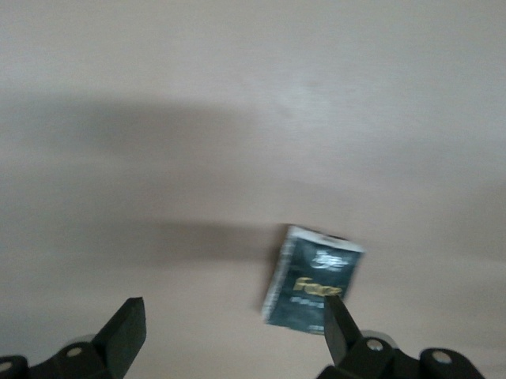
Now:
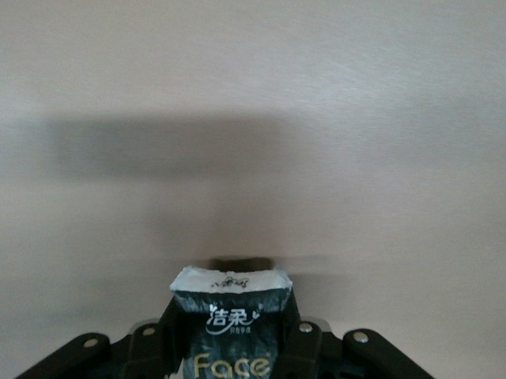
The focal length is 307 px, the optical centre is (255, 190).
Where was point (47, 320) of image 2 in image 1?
[129, 268]
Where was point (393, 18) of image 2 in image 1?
[400, 103]
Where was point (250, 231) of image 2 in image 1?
[287, 222]
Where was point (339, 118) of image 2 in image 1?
[357, 158]
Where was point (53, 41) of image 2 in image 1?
[182, 76]
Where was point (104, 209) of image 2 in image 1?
[191, 194]
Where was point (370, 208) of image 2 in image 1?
[366, 217]
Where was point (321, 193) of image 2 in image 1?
[338, 204]
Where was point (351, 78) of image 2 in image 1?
[369, 134]
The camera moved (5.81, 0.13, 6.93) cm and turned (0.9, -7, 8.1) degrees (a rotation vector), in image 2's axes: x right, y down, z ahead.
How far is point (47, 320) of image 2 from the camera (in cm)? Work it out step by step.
Same point in image 1: (129, 268)
Lens distortion: small
Corrected for the turn = (129, 268) rotated by (-0.9, 7, -8.1) degrees = (182, 284)
Shift in x = 182 - 47 = 135 px
Pixels from centre = 182 - 255 = -73 px
Depth = (focal length * move right - pixels from centre * move ahead) / shift = (307 * 5.81 - (-73) * 6.93) / 135 = (1783.67 - (-505.89)) / 135 = 2289.56 / 135 = 17.0 cm
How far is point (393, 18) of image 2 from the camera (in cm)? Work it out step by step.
Same point in image 1: (400, 103)
Lens distortion: small
Corrected for the turn = (400, 103) rotated by (-0.9, 7, -8.1) degrees = (433, 79)
Shift in y = 79 - 18 = 61 px
Pixels from centre = 79 - 190 = -111 px
Depth = (focal length * move down - pixels from centre * move ahead) / shift = (307 * 0.13 - (-111) * 6.93) / 61 = (39.91 - (-769.23)) / 61 = 809.14 / 61 = 13.3 cm
